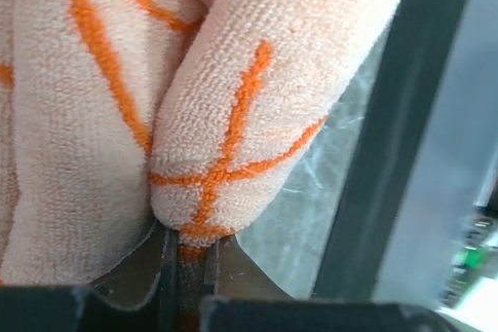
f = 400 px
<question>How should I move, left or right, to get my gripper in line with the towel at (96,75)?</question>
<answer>left</answer>
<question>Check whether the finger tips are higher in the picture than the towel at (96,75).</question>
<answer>no</answer>
